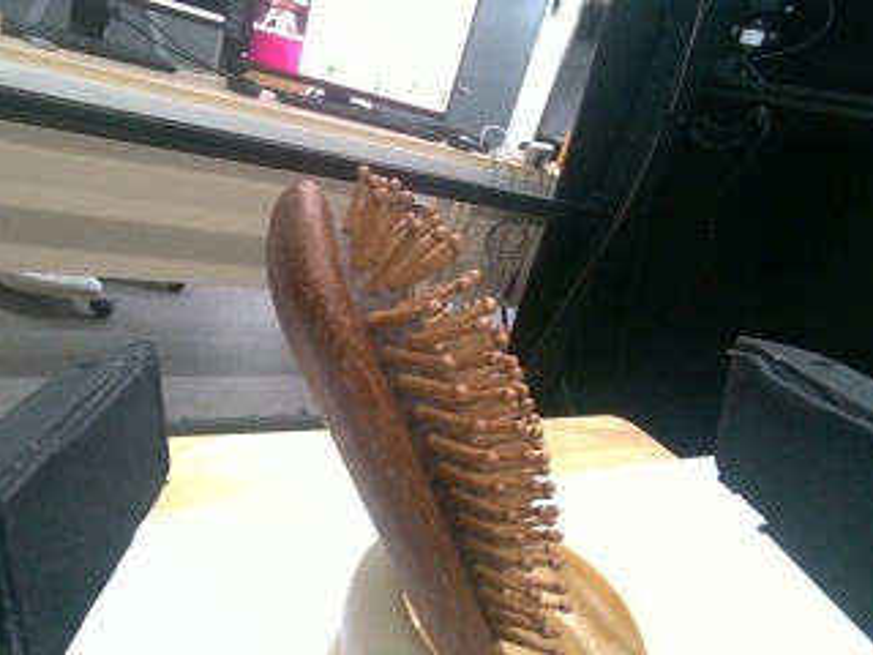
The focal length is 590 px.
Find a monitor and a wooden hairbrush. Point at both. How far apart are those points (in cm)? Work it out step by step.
Monitor: at (372, 50), depth ≈ 159.7 cm
Wooden hairbrush: at (413, 375), depth ≈ 10.3 cm
Difference in the image plane ≈ 75.9 cm
Depth difference = 159.7 - 10.3 = 149.4 cm
Total distance = sqrt(difference in the image plane^2 + depth difference^2) = sqrt(75.9^2 + 149.4^2) = 167.6 cm
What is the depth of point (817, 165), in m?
1.147
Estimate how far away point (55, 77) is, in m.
1.013
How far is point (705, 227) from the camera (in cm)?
135.5
